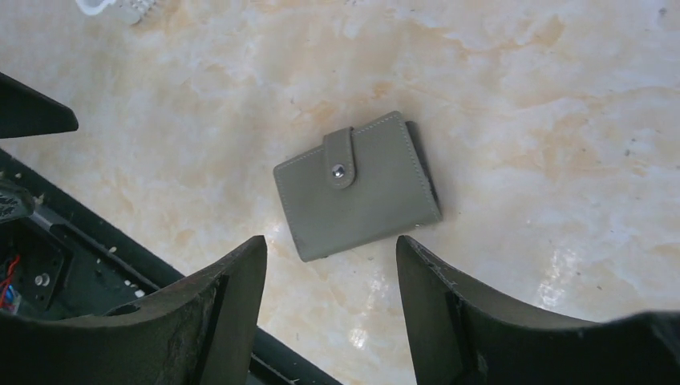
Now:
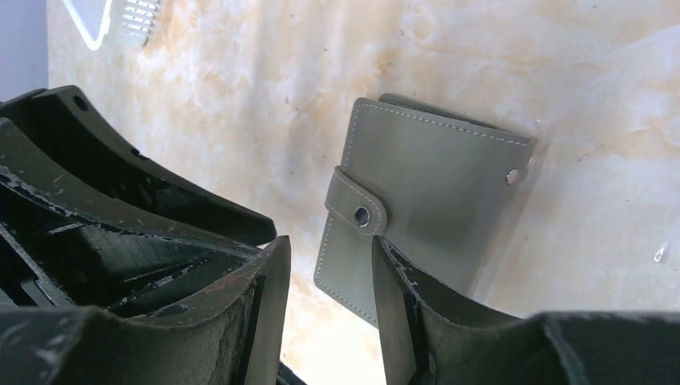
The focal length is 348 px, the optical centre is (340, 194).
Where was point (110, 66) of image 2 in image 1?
[77, 32]
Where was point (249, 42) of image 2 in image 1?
[263, 50]
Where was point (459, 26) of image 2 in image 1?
[433, 78]
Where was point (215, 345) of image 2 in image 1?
on the gripper
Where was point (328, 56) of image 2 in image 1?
[335, 76]
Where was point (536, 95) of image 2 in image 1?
[473, 128]
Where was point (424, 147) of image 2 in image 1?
[406, 148]
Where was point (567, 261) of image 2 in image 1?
[482, 227]
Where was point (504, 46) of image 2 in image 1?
[459, 96]
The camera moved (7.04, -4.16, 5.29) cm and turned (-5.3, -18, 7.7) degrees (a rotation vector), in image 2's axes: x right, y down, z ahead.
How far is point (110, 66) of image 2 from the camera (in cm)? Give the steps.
In image 1: (77, 32)
Lens distortion: small
Without the rotation = (77, 32) rotated by (5.3, 18, -7.7) degrees = (195, 48)
Shift in x = 195 − 110 = 85 px
Pixels from centre = 195 − 340 = -145 px
Depth = (focal length × move right − pixels from centre × move ahead) / shift = (348 × 7.04 − (-145) × 5.29) / 85 = (2449.92 − (-767.05)) / 85 = 3216.97 / 85 = 37.8 cm
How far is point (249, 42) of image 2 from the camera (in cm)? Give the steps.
In image 1: (263, 50)
Lens distortion: small
Without the rotation = (263, 50) rotated by (5.3, 18, -7.7) degrees = (351, 20)
Shift in x = 351 − 249 = 102 px
Pixels from centre = 351 − 340 = 11 px
Depth = (focal length × move right − pixels from centre × move ahead) / shift = (348 × 7.04 − 11 × 5.29) / 102 = (2449.92 − 58.19) / 102 = 2391.73 / 102 = 23.4 cm
